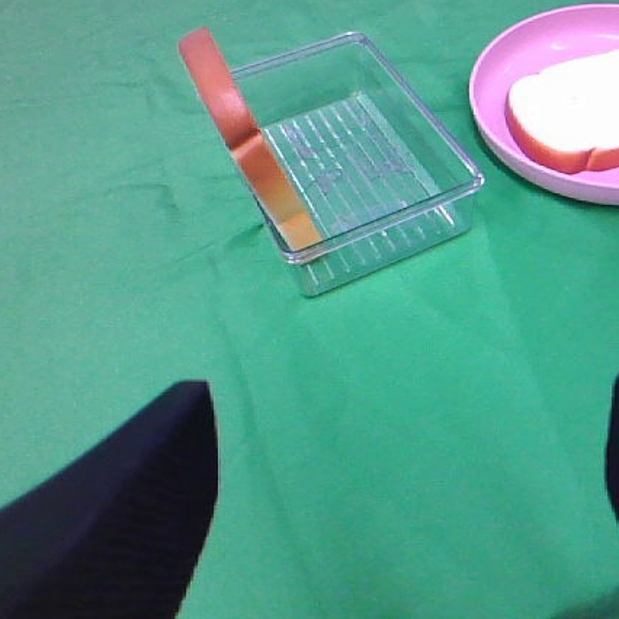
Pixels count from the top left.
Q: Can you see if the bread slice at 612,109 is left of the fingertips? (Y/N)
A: N.
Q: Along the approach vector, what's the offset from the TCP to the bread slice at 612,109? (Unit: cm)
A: 40.2 centimeters.
